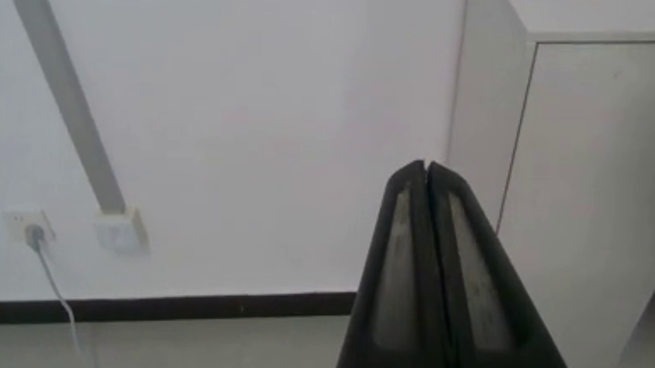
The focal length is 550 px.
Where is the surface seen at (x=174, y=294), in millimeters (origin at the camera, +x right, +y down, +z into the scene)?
(-347, 255, 1299)

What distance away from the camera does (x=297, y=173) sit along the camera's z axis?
107.4cm

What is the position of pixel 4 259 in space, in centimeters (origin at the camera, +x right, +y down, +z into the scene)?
(-68.5, 16.2, 123.8)

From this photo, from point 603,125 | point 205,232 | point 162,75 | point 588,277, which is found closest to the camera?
point 603,125

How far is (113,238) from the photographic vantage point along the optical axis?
115.2cm

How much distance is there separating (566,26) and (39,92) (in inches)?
33.05

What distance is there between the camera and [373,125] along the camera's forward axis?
100.3 centimetres

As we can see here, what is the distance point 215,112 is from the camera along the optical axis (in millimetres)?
993

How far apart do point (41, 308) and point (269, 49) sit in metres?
0.864

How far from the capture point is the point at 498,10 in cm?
65.2

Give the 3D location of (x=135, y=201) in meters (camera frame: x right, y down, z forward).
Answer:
(-0.373, 0.036, 1.125)

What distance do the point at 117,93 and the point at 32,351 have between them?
707 millimetres

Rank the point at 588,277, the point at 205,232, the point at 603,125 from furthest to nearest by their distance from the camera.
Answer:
the point at 205,232, the point at 588,277, the point at 603,125

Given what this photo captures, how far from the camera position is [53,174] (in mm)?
1091

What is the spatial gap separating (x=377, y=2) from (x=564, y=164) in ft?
1.312

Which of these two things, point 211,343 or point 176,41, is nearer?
point 176,41

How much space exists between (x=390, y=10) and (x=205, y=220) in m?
0.566

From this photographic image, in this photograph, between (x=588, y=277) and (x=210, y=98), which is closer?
(x=588, y=277)

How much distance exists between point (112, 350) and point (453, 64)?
98.7 cm

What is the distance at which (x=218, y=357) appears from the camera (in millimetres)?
1267

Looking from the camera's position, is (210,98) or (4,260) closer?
(210,98)

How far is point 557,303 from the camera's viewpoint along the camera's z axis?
820mm

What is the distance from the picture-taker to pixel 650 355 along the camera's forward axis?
1.048 metres
